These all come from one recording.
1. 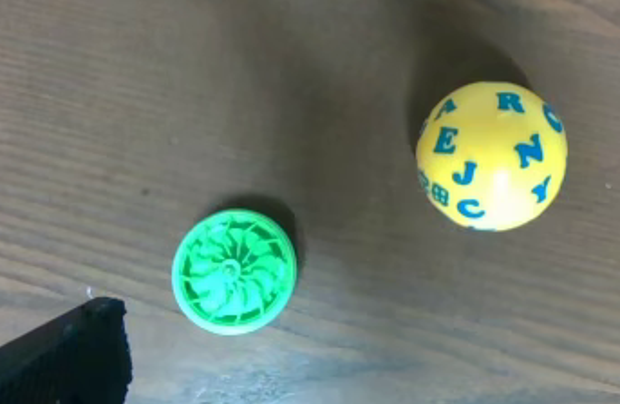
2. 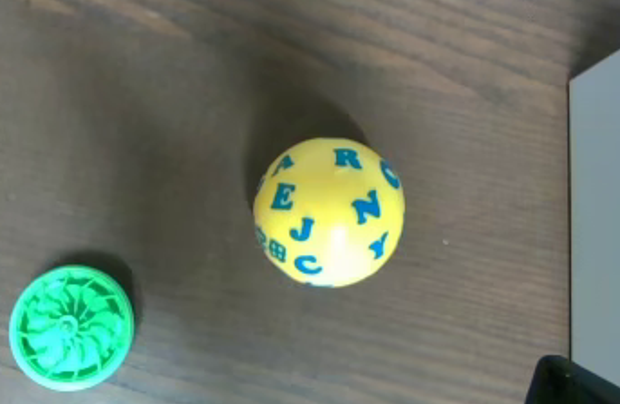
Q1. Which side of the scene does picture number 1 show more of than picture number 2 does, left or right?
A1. left

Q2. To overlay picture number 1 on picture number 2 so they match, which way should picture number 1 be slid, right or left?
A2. left

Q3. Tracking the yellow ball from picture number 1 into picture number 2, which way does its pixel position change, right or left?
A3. left

